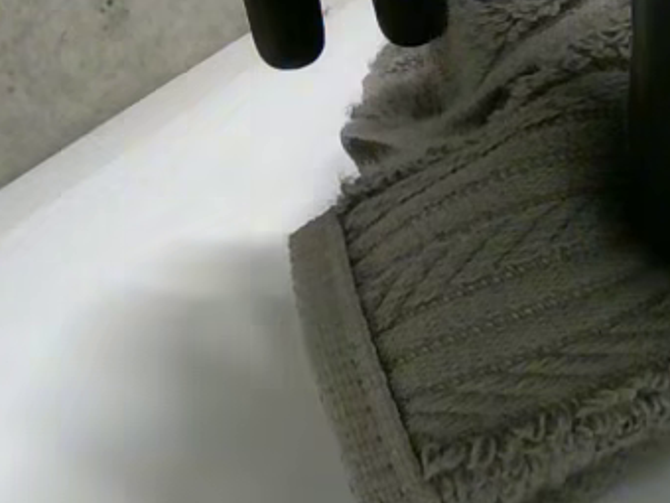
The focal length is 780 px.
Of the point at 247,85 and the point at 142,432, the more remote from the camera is the point at 247,85.
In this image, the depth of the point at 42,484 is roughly 27.6 centimetres.
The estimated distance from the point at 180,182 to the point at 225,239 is 9.3 centimetres.
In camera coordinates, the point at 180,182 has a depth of 45.6 centimetres.
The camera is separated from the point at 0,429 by 31.2 centimetres.
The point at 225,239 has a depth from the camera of 37.8 centimetres.
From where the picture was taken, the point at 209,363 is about 29.8 centimetres away.
